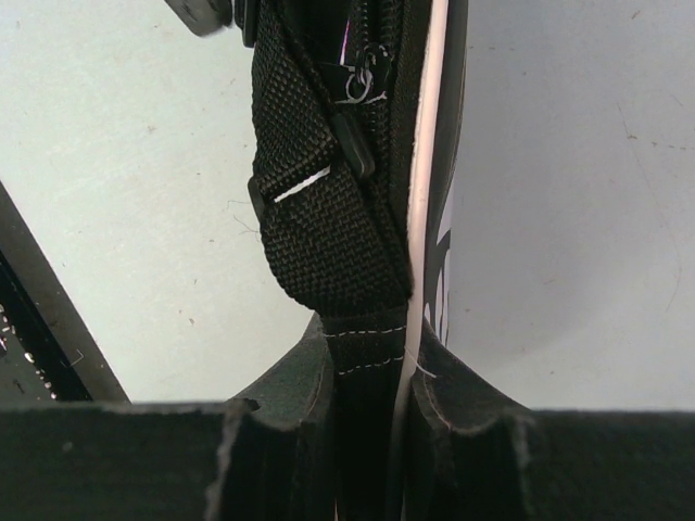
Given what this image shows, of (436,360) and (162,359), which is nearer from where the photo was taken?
(436,360)

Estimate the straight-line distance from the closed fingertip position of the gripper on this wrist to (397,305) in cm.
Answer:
6.4

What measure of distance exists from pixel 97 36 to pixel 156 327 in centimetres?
17.5

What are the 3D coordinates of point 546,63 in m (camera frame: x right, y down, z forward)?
(0.142, -0.140, 0.321)

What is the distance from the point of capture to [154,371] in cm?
30.0

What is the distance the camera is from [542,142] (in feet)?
1.068

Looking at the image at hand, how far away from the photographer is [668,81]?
337 mm

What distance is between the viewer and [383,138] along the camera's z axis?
0.087 m

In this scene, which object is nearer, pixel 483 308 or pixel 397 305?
pixel 397 305

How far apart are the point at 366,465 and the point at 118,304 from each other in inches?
9.70

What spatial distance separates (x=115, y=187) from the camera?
0.945 feet

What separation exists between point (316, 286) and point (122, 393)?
266 millimetres

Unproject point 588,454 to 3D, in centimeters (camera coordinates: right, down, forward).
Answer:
(1.6, 1.3, 3.0)

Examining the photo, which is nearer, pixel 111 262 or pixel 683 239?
pixel 111 262

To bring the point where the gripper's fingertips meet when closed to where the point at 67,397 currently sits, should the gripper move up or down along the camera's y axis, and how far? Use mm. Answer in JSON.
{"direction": "down", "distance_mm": 67}

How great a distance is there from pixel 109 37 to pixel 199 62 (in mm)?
51

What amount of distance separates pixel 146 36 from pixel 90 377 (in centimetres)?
20.9

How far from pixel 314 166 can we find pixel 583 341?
326 millimetres

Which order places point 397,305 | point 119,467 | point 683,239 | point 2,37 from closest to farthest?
point 119,467
point 397,305
point 2,37
point 683,239

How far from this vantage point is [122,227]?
11.45 inches

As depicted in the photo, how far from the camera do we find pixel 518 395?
0.340 m

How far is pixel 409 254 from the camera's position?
0.282ft

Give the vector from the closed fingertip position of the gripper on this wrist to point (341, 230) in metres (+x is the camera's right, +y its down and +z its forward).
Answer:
(-0.010, -0.022, -0.064)

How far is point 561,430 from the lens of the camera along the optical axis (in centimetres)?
3.2

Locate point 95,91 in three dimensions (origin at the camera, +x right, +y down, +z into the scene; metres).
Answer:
(-0.147, -0.099, 0.282)

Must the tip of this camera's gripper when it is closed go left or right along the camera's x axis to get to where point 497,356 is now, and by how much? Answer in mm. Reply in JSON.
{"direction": "right", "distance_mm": 101}

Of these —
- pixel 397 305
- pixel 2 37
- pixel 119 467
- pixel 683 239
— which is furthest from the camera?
pixel 683 239
